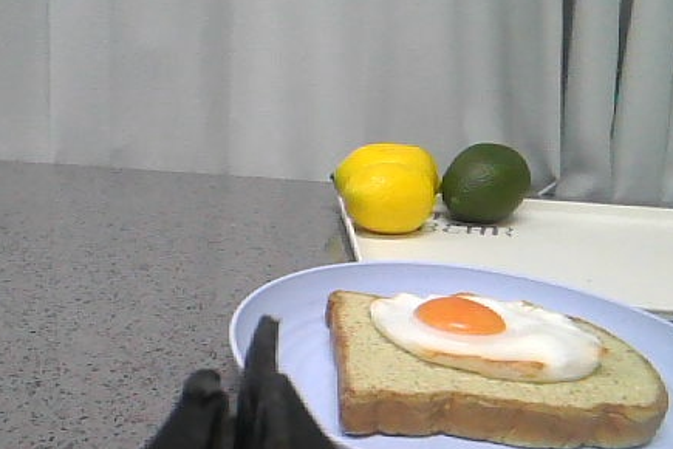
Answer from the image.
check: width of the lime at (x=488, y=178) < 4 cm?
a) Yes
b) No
b)
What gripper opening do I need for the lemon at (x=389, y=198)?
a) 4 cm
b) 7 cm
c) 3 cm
b)
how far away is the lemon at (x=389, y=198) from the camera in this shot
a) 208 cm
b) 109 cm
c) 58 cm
c)
